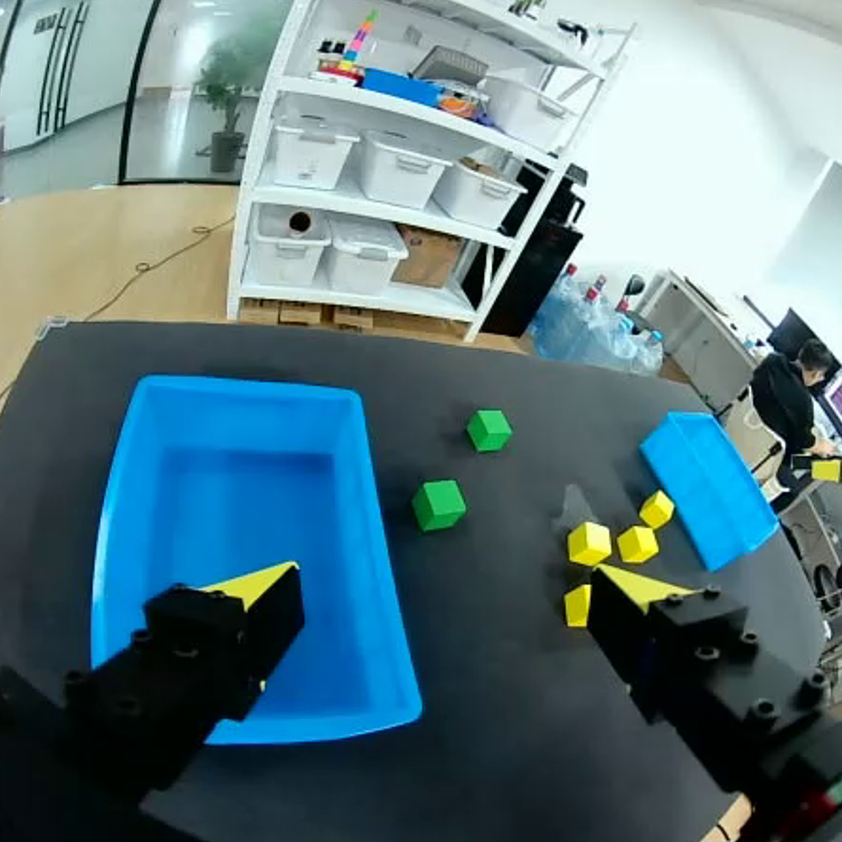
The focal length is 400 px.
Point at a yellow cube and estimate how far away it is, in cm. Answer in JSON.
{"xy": [591, 538], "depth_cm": 34.5}
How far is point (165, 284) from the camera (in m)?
1.361
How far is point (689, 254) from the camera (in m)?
2.275
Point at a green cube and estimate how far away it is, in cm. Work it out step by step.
Pixel: (439, 506)
Endpoints: (414, 512), (463, 496)
Span in pixels = sqrt((463 - 414)**2 + (512 - 496)**2) = 52 px
True span ~ 4.2 cm
Depth = focal length * true span / span in pixels = 400 * 4.2 / 52 = 32.3 cm
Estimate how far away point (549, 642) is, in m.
0.291
